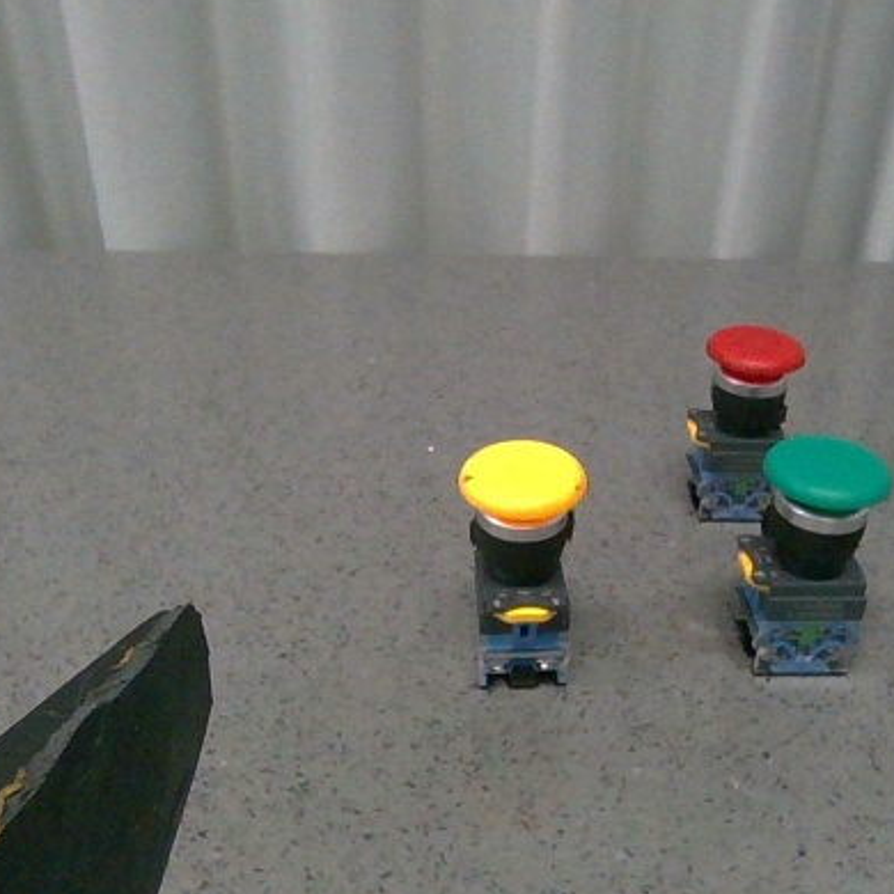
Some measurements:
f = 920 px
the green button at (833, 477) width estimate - 3.6cm
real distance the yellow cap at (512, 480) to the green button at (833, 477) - 9.7cm
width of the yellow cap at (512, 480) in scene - 3.8cm
